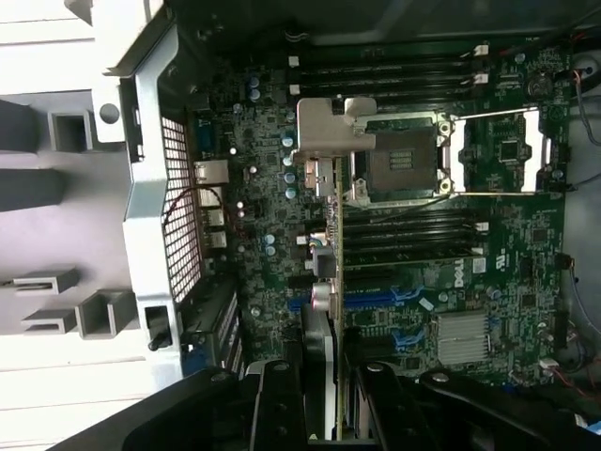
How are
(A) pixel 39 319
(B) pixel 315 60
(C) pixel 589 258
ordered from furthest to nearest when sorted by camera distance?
(C) pixel 589 258
(A) pixel 39 319
(B) pixel 315 60

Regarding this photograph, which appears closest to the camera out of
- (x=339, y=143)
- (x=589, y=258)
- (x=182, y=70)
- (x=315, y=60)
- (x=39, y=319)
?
(x=339, y=143)

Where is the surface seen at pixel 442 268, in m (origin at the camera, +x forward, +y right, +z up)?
(0.321, 0.125, -0.033)

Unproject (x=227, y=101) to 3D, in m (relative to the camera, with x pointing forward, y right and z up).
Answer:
(0.294, -0.057, 0.102)

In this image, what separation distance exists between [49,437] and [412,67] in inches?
18.51

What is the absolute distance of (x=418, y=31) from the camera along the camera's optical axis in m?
0.275

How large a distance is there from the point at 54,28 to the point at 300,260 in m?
0.276

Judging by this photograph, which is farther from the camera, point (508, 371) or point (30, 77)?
point (508, 371)

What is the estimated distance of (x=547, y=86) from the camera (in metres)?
0.293

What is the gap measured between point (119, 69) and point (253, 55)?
15.6 cm

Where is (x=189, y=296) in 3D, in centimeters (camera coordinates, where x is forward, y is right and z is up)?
(24.4, -7.3, -4.4)

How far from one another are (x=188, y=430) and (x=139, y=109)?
136 mm

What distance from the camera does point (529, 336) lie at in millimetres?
334

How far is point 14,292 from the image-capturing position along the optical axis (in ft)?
0.992

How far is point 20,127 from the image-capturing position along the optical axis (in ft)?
0.955

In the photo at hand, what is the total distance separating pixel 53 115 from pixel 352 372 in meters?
0.279

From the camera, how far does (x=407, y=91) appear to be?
294 millimetres

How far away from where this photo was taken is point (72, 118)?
0.902 ft

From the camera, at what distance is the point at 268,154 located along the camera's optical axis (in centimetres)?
30.1

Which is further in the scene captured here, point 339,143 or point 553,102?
point 553,102

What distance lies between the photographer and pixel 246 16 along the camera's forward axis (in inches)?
8.84

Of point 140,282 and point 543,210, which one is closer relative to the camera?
point 140,282

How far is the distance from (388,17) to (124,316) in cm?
30.7
